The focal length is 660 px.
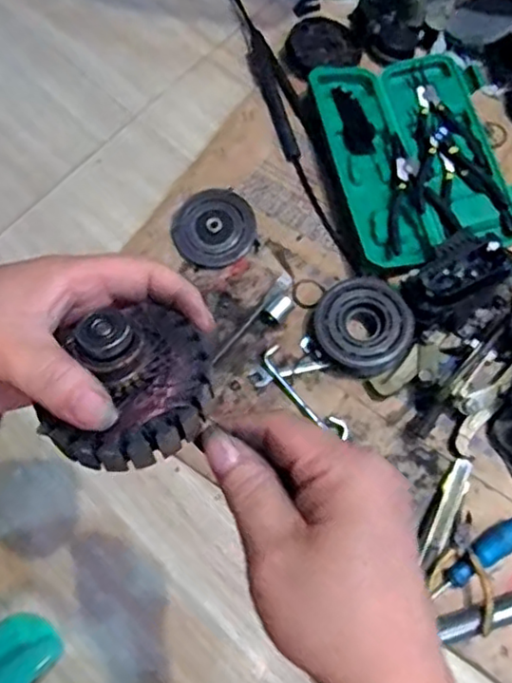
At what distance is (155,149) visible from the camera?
2.969 ft

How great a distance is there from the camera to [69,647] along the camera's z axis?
0.70 meters

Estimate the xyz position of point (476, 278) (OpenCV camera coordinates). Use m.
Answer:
(0.245, -0.070, 0.741)

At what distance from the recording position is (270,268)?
32.46 inches

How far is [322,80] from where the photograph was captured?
2.895ft

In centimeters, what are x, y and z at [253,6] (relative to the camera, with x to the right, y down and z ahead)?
(-0.4, -50.2, 99.1)

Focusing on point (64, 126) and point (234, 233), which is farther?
point (64, 126)

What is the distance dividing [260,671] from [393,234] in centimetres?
51.9

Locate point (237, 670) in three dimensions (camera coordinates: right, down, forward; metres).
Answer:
(-0.020, 0.351, 0.701)

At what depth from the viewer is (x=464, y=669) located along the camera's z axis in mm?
693

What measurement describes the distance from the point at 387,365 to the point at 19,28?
0.72m

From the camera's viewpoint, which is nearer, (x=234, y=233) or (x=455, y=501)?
(x=455, y=501)

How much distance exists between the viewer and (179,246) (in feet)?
2.76

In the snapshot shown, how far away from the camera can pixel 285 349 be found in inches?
31.27

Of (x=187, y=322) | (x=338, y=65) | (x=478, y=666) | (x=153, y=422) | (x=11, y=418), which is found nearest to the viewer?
(x=153, y=422)

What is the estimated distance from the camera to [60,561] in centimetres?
73.4

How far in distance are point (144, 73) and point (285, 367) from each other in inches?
19.29

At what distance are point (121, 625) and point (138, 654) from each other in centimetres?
3.4

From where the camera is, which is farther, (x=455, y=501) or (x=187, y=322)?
(x=455, y=501)

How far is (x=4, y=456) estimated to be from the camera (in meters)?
0.76

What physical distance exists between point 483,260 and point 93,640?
0.60 meters

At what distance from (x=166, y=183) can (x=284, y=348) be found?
298 mm

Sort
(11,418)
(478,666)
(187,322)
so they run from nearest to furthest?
1. (187,322)
2. (478,666)
3. (11,418)
